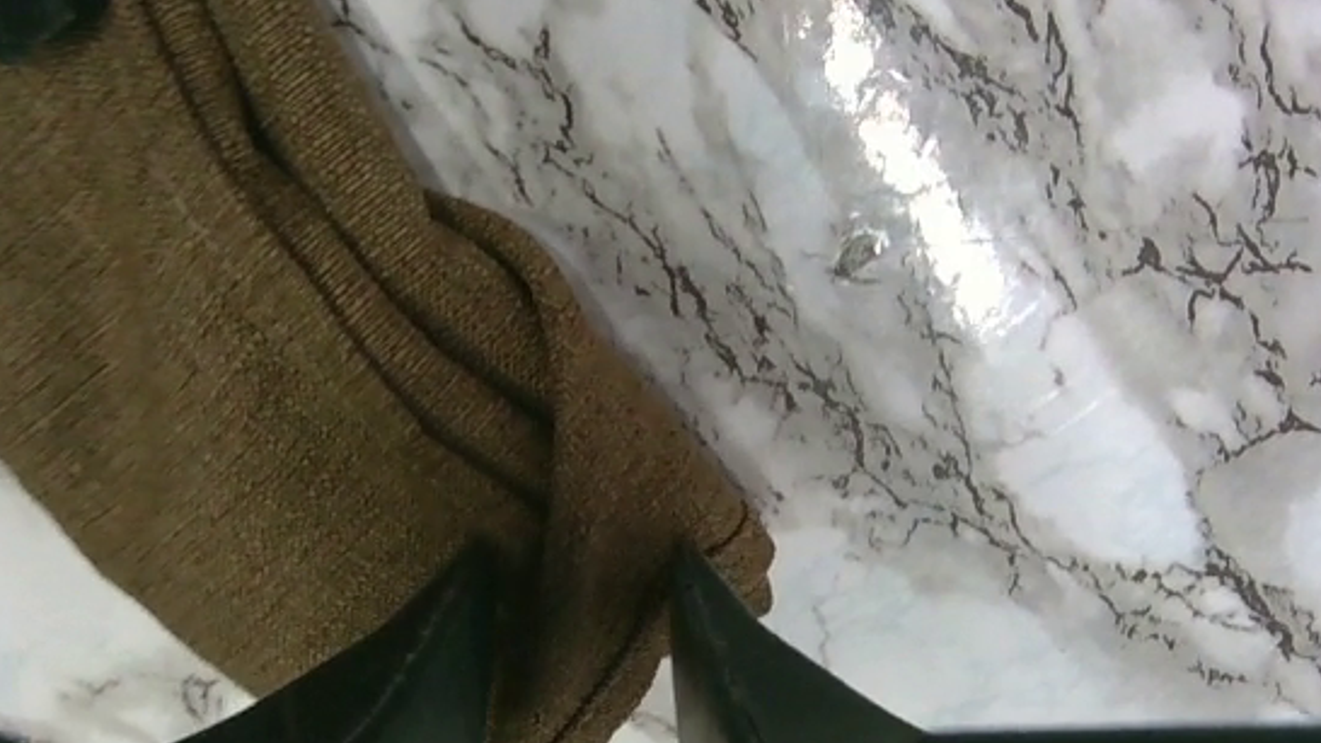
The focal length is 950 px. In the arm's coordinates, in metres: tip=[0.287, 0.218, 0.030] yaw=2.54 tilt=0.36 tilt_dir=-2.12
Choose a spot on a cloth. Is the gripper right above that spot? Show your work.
Cloth: at (281, 373)
Going straight down, the gripper lands at: (579, 571)
Offset right in the image ≈ -0.040 m
Offset up in the image ≈ 0.034 m
Image right, in the arm's axes = (cos(yaw), sin(yaw)) = (cos(2.54), sin(2.54)) = (-0.824, 0.566)
Image up, in the arm's axes = (-sin(yaw), cos(yaw)) = (-0.566, -0.824)
Move = offset right * image right + offset up * image up = -0.040 * (-0.824, 0.566) + 0.034 * (-0.566, -0.824) = (0.014, -0.051) m
Target = tip + move = (0.287, 0.218) + (0.014, -0.051) = (0.301, 0.167) m
Length of the move = sqrt(0.014^2 + (-0.051)^2) = 0.053 m
Lined up (within 0.02 m)? 0.053 >= 0.02, so no
